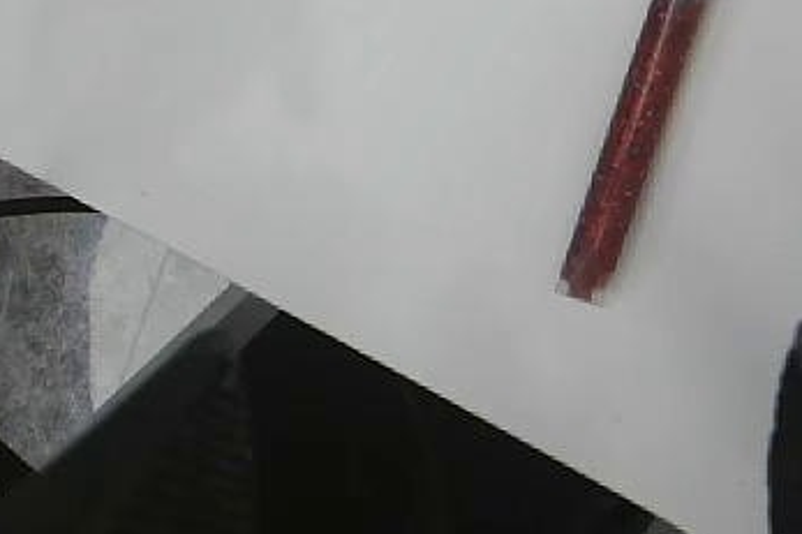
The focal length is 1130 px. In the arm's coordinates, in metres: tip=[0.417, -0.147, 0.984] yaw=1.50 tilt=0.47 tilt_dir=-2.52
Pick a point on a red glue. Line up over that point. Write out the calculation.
Red glue: at (657, 72)
Where the gripper would land: (713, 160)
Offset right in the picture ≈ -0.015 m
Offset up in the picture ≈ 0.025 m
Picture right, in the arm's axes = (cos(yaw), sin(yaw)) = (cos(1.50), sin(1.50)) = (0.071, 0.997)
Picture up, in the arm's axes = (-sin(yaw), cos(yaw)) = (-0.997, 0.071)
Move = offset right · picture right + offset up · picture up = -0.015 · (0.071, 0.997) + 0.025 · (-0.997, 0.071) = (-0.026, -0.013) m
New position = tip + move = (0.417, -0.147) + (-0.026, -0.013) = (0.391, -0.160) m
Length of the move = √((-0.026)² + (-0.013)²) = 0.029 m
Lined up to begin with (within 0.02 m)? 0.029 ≥ 0.02, so no
